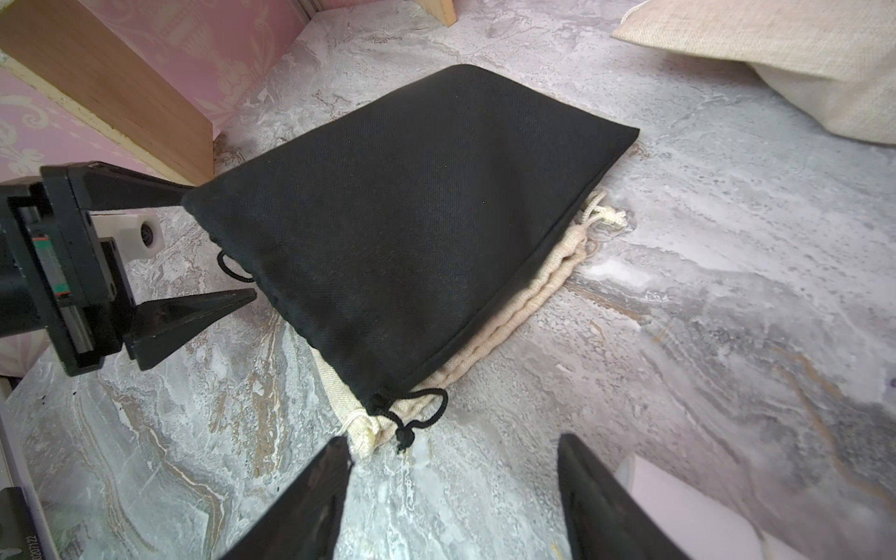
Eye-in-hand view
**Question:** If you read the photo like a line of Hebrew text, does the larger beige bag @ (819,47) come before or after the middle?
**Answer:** before

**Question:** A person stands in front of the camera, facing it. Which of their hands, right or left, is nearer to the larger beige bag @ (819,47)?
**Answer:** left

